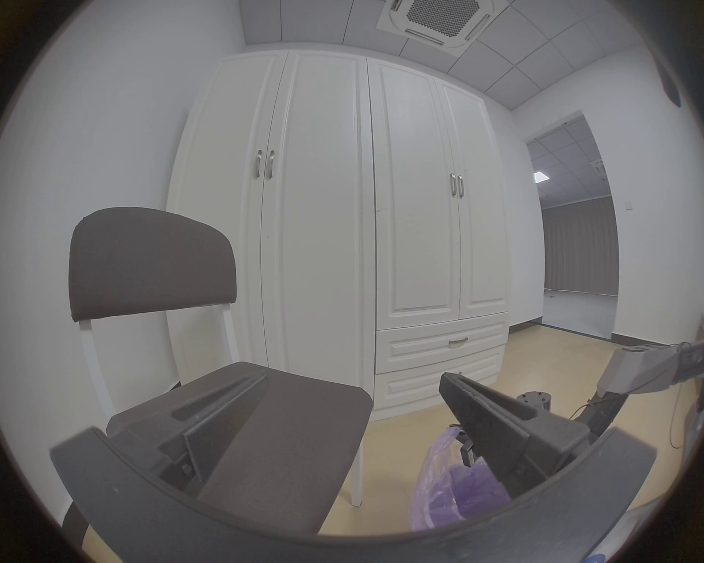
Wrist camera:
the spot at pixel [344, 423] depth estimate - 9.8 inches
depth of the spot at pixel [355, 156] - 25.0 inches
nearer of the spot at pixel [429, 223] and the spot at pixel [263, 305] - the spot at pixel [263, 305]
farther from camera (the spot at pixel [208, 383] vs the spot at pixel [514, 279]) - the spot at pixel [514, 279]
